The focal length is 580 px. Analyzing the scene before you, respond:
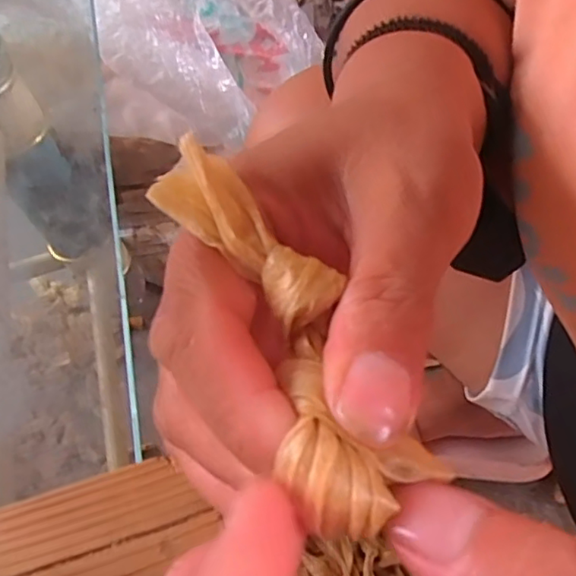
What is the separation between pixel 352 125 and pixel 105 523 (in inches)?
5.95

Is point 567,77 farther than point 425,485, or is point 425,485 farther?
point 567,77

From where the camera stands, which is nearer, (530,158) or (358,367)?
(358,367)

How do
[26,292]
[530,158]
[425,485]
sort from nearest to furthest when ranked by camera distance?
[425,485] < [530,158] < [26,292]

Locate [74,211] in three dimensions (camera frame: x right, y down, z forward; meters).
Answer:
(-0.234, -0.084, 0.637)

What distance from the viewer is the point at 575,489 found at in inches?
16.71

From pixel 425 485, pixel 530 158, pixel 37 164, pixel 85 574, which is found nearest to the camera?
pixel 425 485

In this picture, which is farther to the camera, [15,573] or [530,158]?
[530,158]

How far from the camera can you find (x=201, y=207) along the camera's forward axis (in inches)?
4.89

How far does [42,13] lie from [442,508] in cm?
58.1

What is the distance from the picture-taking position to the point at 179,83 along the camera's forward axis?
20.03 inches

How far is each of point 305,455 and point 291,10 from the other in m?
0.512

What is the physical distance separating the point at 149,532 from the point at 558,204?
184 millimetres

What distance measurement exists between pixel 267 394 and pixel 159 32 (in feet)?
1.590

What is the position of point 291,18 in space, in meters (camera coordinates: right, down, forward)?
(0.003, -0.243, 0.525)

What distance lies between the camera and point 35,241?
2.284ft

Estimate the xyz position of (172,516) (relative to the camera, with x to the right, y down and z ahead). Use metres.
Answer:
(-0.039, 0.077, 0.195)

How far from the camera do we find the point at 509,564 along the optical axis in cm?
8.8

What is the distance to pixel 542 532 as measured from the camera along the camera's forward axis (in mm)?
91

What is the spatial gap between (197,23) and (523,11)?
1.086 feet

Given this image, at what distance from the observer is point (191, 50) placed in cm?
51.6

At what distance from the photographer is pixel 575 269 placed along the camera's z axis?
0.685 ft

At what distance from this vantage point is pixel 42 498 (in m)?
0.201
